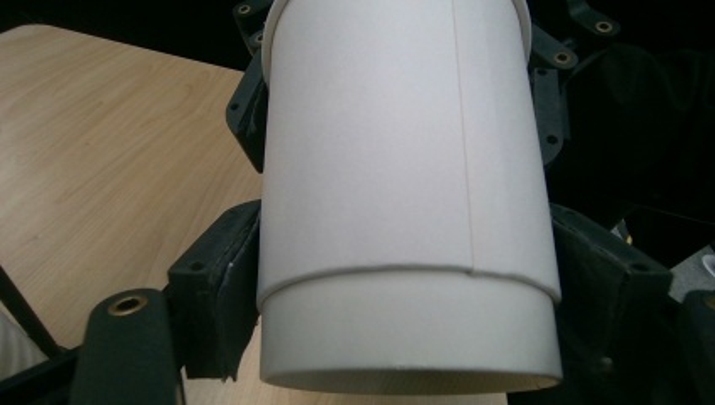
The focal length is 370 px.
Of the pair point x=188, y=112 and point x=302, y=304, the one farther out is point x=188, y=112.
The image puts the cup at x=397, y=169 at a depth of 67 millimeters.
Point x=208, y=350 has a depth from the camera of 71 millimeters.
